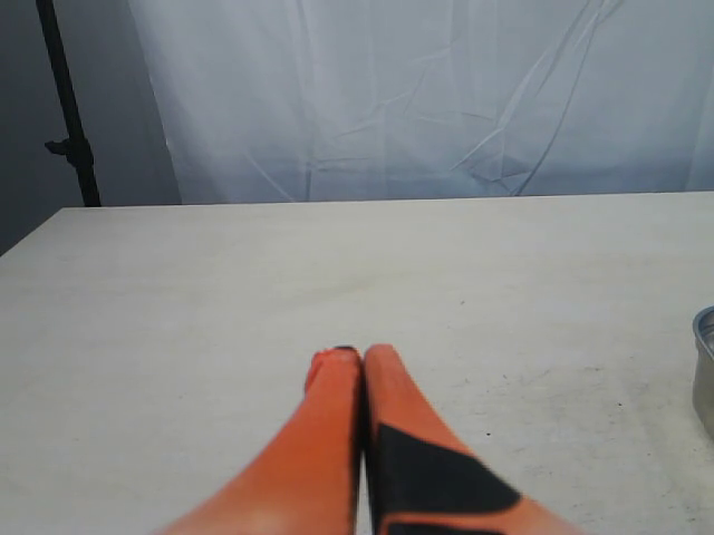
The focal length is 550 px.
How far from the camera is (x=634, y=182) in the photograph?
2.388 ft

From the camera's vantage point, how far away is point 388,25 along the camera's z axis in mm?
648

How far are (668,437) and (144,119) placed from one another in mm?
669

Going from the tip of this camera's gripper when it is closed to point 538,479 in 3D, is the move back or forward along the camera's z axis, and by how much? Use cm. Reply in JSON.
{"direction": "forward", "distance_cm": 20.7}

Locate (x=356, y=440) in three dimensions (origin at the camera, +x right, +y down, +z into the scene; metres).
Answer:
(0.000, 0.033, 0.093)

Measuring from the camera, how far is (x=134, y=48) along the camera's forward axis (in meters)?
0.683

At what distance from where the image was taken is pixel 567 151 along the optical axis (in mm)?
712

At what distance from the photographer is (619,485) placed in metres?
0.321

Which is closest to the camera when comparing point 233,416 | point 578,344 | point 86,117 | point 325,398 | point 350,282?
point 325,398

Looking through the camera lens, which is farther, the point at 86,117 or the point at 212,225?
the point at 86,117

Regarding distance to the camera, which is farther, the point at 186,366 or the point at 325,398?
the point at 186,366

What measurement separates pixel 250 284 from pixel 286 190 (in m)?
0.252

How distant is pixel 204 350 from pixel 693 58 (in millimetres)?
634

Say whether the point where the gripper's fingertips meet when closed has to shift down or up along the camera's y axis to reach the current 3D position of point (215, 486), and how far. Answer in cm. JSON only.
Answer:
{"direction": "down", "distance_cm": 11.6}

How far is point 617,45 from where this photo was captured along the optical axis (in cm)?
64.7

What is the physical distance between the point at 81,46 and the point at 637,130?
2.291 ft

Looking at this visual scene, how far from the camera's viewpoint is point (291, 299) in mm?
509

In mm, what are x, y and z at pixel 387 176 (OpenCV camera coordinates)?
(44, -89, 739)

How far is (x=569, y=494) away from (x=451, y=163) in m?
0.479

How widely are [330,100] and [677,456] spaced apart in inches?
20.67

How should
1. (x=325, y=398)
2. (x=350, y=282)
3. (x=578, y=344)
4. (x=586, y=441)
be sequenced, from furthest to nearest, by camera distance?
(x=350, y=282)
(x=578, y=344)
(x=586, y=441)
(x=325, y=398)

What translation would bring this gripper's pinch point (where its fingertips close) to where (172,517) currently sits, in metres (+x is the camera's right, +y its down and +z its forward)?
(-0.106, 0.126, 0.198)

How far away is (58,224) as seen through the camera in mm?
685

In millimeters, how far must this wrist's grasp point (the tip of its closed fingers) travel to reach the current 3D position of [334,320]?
359

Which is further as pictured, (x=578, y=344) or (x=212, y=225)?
(x=212, y=225)

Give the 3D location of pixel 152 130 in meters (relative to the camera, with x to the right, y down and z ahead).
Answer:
(-0.269, -0.148, 0.733)

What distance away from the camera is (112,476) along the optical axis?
346 mm
